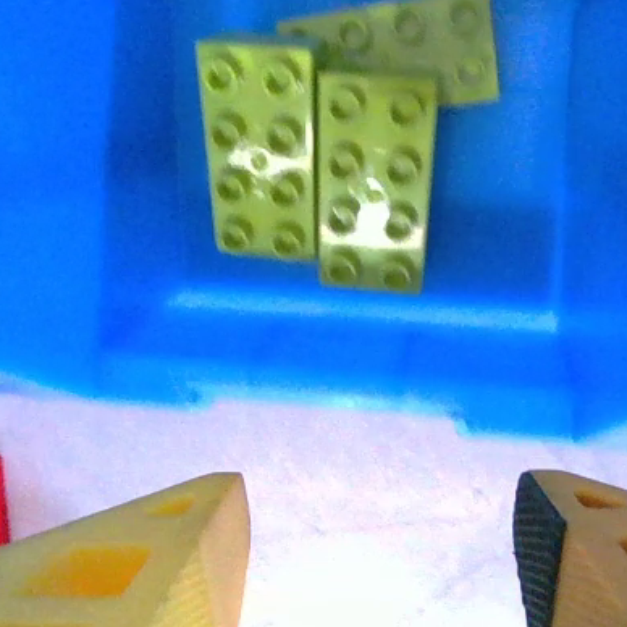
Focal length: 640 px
the green brick located at [256, 79] aperture needed (centimetres): 3
the lime-green lego located at [377, 118] aperture needed (centimetres): 3
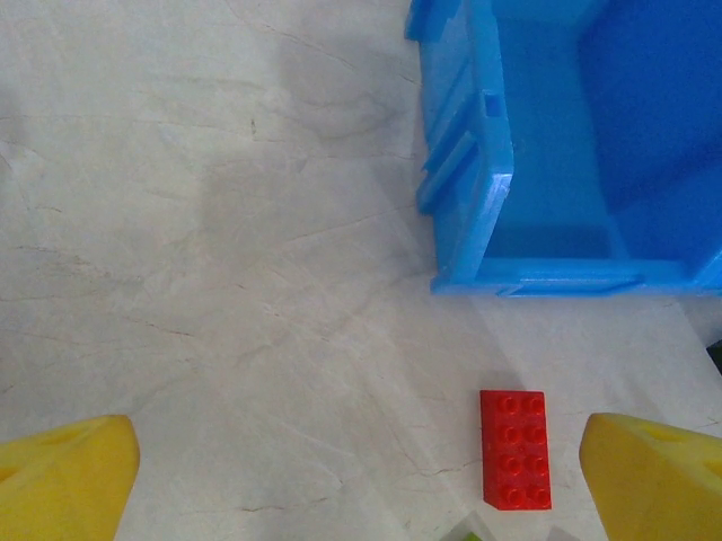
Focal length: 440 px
the red lego aperture needed (centimetres): 4
